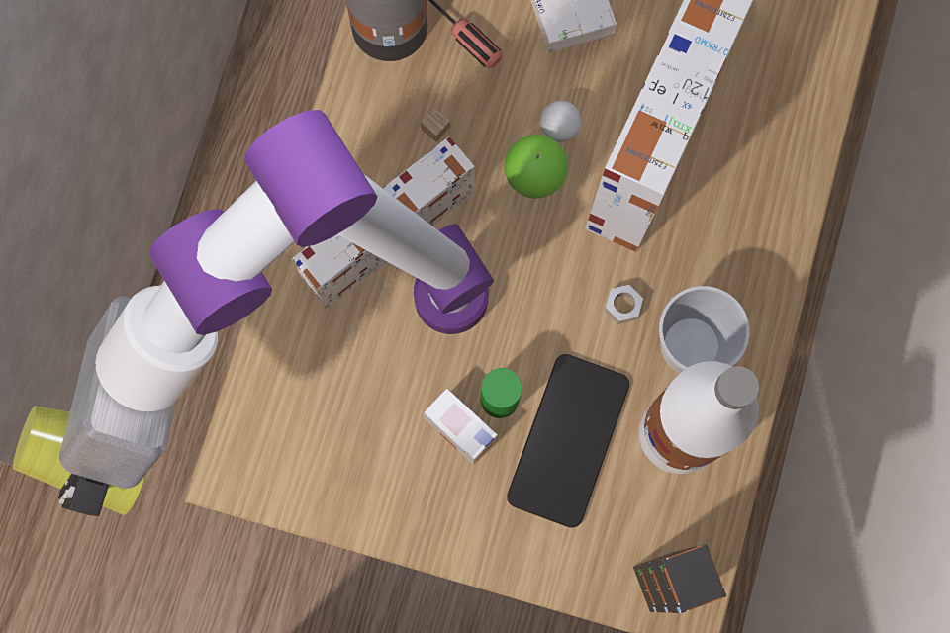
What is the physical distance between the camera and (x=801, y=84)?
4.718 feet

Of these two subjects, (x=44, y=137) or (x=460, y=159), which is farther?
(x=44, y=137)

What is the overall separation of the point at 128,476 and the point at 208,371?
1.256 meters

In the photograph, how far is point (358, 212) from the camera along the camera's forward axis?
84.0cm

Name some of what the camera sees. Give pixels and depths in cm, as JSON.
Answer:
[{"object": "nut", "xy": [628, 294], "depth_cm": 138.2}]

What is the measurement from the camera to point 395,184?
132.0 cm

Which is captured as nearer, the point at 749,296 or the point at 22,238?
the point at 749,296

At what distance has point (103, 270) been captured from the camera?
2019 mm

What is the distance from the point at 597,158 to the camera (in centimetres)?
142.2

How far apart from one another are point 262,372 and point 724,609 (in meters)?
0.484

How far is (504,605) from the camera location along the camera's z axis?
7.164ft

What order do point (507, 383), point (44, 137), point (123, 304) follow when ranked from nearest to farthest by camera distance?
point (123, 304)
point (507, 383)
point (44, 137)

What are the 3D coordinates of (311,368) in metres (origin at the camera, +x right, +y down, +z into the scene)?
(-0.155, 0.049, 1.379)

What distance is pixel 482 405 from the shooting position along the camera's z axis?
4.457 feet

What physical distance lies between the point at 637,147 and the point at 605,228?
0.173m

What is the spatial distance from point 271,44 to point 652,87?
4.113 ft

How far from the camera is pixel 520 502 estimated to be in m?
1.347

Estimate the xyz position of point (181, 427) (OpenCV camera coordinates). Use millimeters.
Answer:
(-451, 171, 2232)
